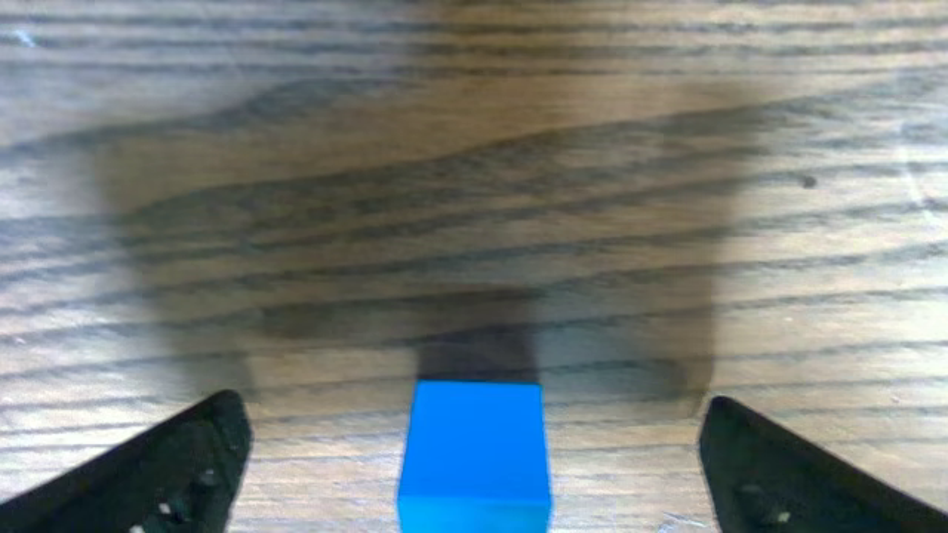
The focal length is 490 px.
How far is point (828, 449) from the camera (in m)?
0.107
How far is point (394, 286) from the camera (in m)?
0.086
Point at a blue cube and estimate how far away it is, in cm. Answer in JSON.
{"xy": [476, 453], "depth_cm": 8.5}
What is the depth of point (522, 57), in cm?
6.6
